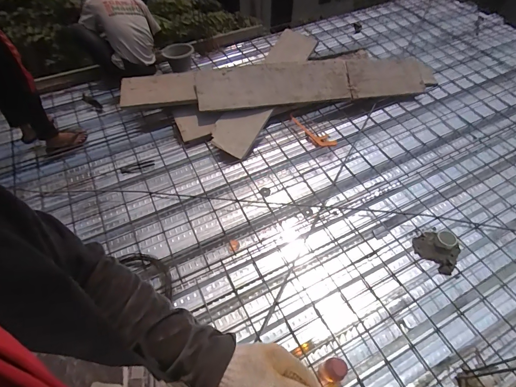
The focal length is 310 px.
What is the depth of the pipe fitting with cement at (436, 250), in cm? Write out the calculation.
Endpoints: (413, 250), (461, 250)
Actual size ≈ 25.3 cm
Size in pixels = 461 − 413 = 48 px
Distance from the camera = focal length × actual size ÷ size in pixels = 310 × 25.3 ÷ 48 = 163.4 cm
